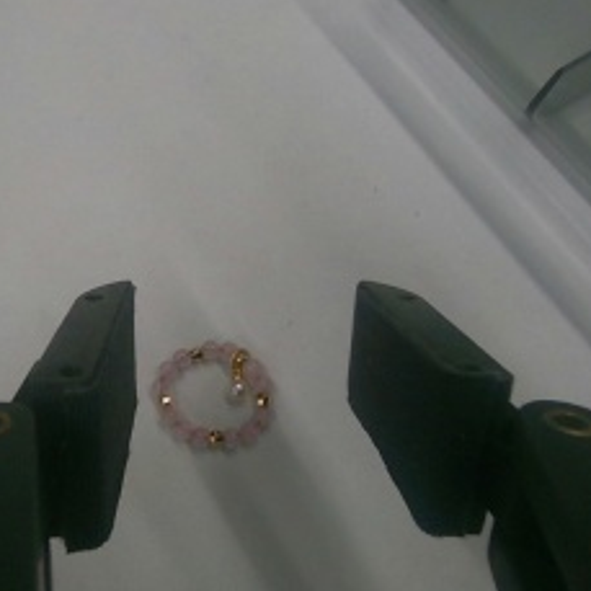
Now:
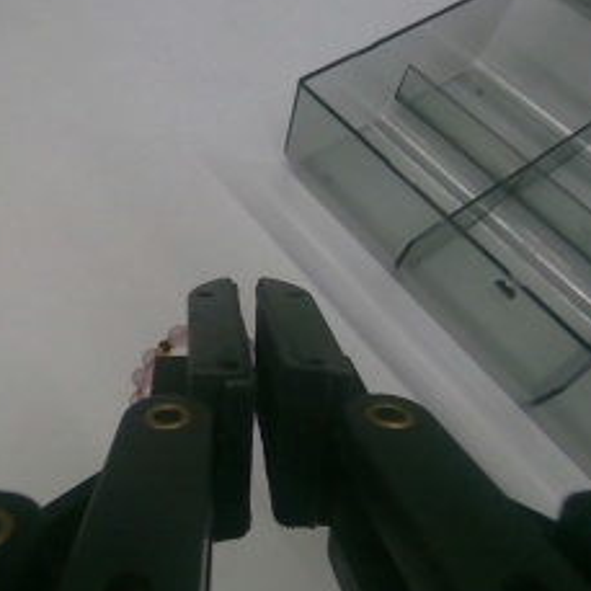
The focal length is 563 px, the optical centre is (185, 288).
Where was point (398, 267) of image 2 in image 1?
[531, 113]
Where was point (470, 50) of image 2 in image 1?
out of view
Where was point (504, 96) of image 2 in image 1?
out of view
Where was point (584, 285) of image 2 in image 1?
out of view
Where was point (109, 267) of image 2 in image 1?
[156, 109]
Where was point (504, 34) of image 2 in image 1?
out of view
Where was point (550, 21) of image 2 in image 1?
out of view
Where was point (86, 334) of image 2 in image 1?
[125, 188]
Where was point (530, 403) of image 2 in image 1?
out of view
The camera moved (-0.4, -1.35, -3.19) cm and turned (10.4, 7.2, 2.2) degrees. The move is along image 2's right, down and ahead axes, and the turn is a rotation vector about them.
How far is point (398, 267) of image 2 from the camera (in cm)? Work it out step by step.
Match in image 1: (531, 113)
Lens distortion: small
With the camera's turn undone = (531, 113) rotated by (-10.4, -7.2, -2.2) degrees = (425, 217)
Parallax in y = 217 - 267 = -50 px
Pixels from centre = 217 - 288 = -71 px
Depth = (focal length × move down - pixels from centre × move ahead) / parallax = (563 × (-1.35) - (-71) × (-3.19)) / (-50) = (-760.05 - 226.49) / (-50) = -986.54 / (-50) = 19.7 cm
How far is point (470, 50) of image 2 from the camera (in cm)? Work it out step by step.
Match in image 1: out of view, so can't triangulate
Depth by eye ≈ 23.9 cm
